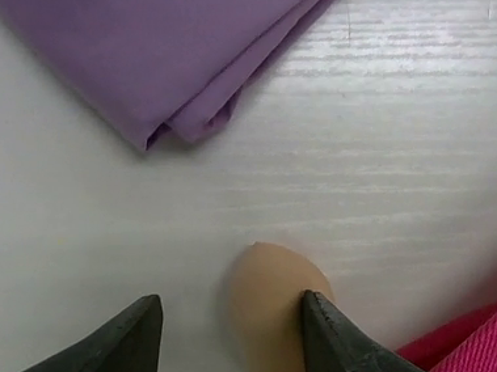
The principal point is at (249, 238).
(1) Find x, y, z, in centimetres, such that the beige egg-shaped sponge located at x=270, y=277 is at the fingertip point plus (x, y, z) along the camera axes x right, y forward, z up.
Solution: (1.2, 0.8, 0.8)
